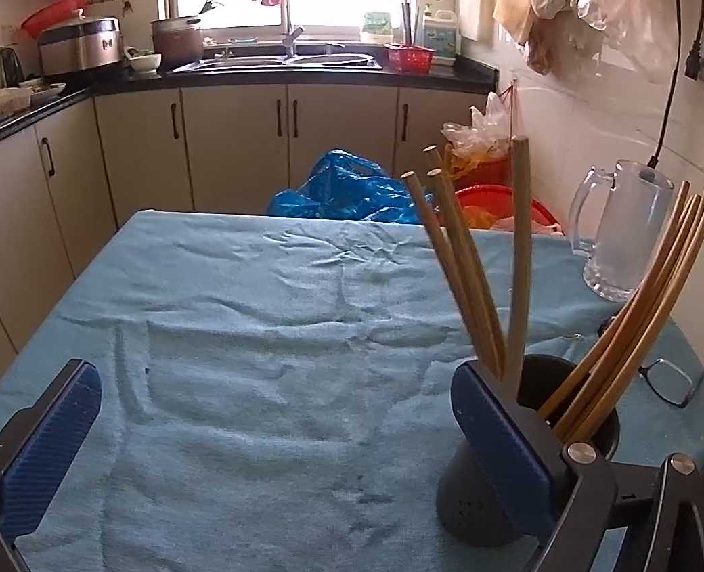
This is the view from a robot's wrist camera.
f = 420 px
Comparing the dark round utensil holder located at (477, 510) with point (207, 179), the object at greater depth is point (207, 179).
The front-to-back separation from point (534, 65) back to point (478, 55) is 0.50 m.
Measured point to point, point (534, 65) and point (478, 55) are 0.60 m apart.
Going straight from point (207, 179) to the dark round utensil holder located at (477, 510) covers 1.43 m.
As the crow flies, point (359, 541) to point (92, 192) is 1.51 m.
